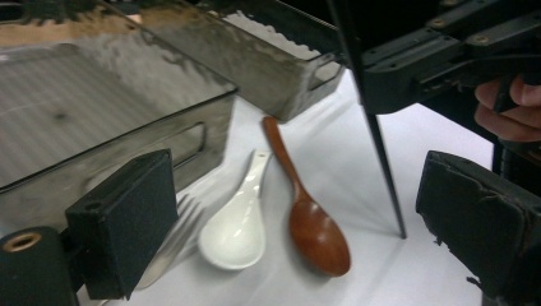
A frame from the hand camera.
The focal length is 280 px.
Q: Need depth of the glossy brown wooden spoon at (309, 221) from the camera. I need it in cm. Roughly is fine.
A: 21 cm
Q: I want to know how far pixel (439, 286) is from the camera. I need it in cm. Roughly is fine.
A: 21 cm
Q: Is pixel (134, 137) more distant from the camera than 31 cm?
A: no
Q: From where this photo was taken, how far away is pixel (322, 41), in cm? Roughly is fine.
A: 40 cm
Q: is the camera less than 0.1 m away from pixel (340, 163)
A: no
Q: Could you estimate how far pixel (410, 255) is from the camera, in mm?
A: 224 mm
